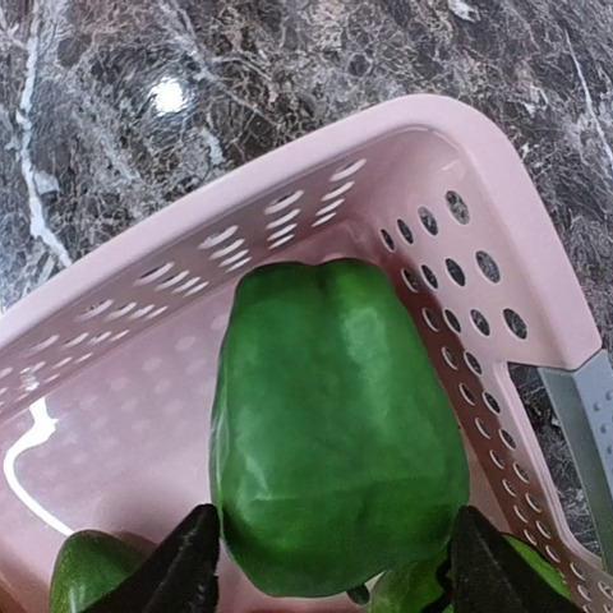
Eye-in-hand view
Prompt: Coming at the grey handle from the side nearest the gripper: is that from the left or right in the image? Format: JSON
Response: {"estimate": "left"}

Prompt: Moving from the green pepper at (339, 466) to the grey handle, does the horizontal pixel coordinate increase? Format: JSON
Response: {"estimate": "yes"}

